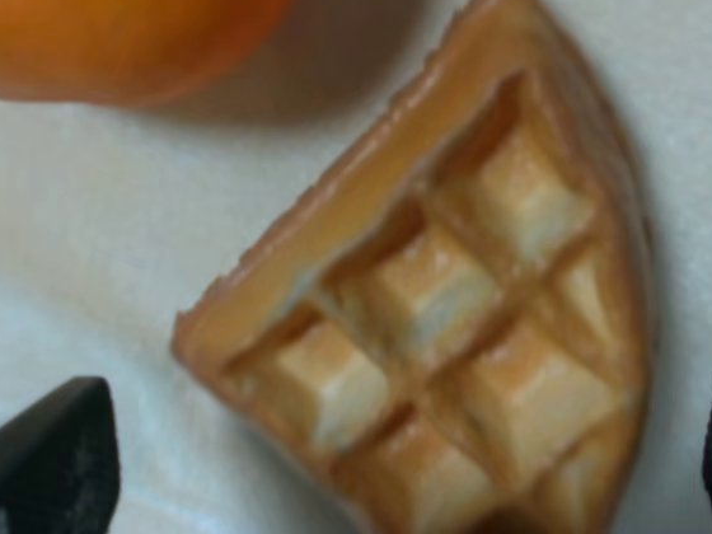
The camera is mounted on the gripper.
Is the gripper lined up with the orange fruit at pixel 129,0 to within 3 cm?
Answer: no
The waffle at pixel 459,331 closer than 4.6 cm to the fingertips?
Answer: yes
